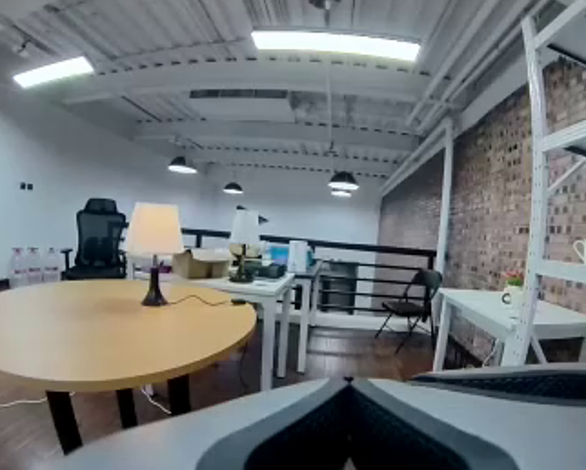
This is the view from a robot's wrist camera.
Q: Depth reading at point (150, 153)?
A: 9.41m
B: 5.76m
A: B
Q: Does point (250, 248) lie beyond 1m of the camera?
A: Yes
B: No
A: A
Q: camera to point (483, 316) distance pls
A: 0.65m
B: 1.68m
C: 1.04m
D: 0.40m
A: C
Q: Would point (515, 153) be more than 0.82m from the camera in this shot?
A: No
B: Yes
A: B
Q: Is point (350, 10) less than 4m out from the lens?
A: Yes
B: No
A: A
Q: What's the camera depth reading for point (514, 102)?
A: 1.65m
B: 2.63m
A: A
